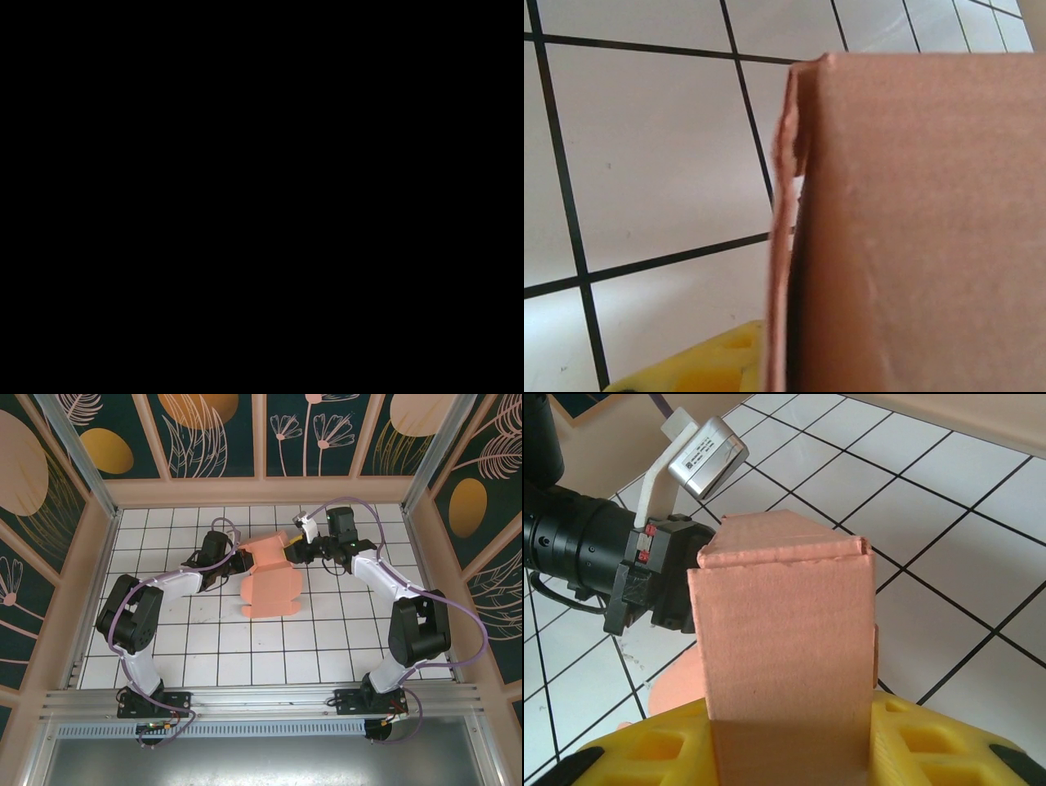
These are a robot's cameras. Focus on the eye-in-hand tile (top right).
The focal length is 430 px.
Is the spot at 532,113 at a shallower depth than the box at 950,271? Answer: no
Is it the case that the spot at 542,62 lies farther from the camera than the spot at 927,330? Answer: yes
Which one is less deep in the scene, the spot at 585,138 or the spot at 859,289? Answer in a sentence. Answer: The spot at 859,289 is nearer the lens.
In this image, which is closer: the spot at 1016,11 or the spot at 593,68? Answer in a sentence. Answer: The spot at 593,68 is closer.
How far do you reckon the box at 950,271 is from the spot at 593,68? [cm] Tell me briefly. Answer: Around 17.8 centimeters, point to point.
